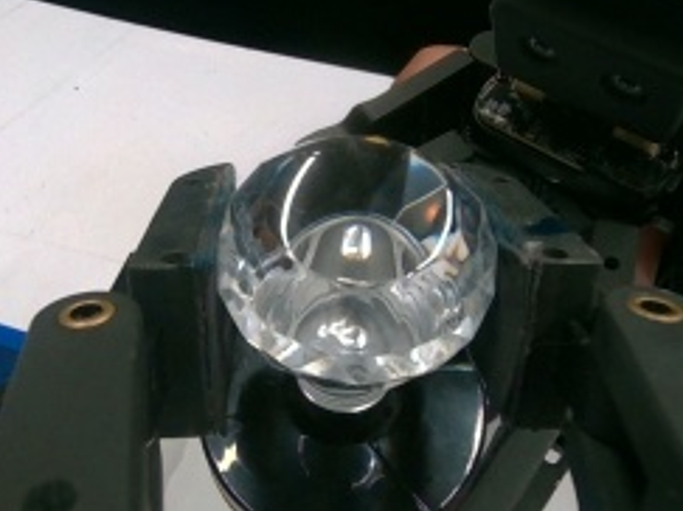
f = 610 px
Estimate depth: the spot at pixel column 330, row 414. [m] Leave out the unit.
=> 0.100
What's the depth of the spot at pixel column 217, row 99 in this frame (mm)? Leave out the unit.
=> 441
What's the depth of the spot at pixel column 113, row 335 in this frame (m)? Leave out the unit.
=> 0.071
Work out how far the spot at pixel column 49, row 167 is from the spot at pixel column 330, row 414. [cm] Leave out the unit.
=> 31.3
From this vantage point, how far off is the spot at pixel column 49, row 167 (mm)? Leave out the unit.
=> 350
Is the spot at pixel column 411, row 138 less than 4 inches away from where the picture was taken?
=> Nope
